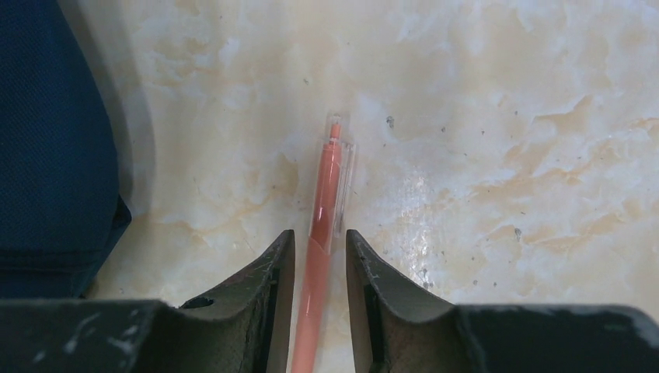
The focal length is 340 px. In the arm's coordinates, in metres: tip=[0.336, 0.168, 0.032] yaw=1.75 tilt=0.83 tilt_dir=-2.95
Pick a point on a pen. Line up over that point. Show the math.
Pen: pixel (337, 149)
Spot straight below the gripper: (321, 229)
Gap right in the picture ≈ 0.007 m
Gap up in the picture ≈ 0.039 m
Picture right, in the arm's axes = (cos(yaw), sin(yaw)) = (cos(1.75), sin(1.75)) = (-0.178, 0.984)
Picture up, in the arm's axes = (-sin(yaw), cos(yaw)) = (-0.984, -0.178)
Move = gap right * picture right + gap up * picture up = 0.007 * (-0.178, 0.984) + 0.039 * (-0.984, -0.178) = (-0.040, 0.000) m
New position = tip + move = (0.336, 0.168) + (-0.040, 0.000) = (0.296, 0.168) m
Length of the move = sqrt((-0.040)^2 + 0.000^2) = 0.040 m
Lined up already (within 0.02 m)? 0.040 >= 0.02, so no
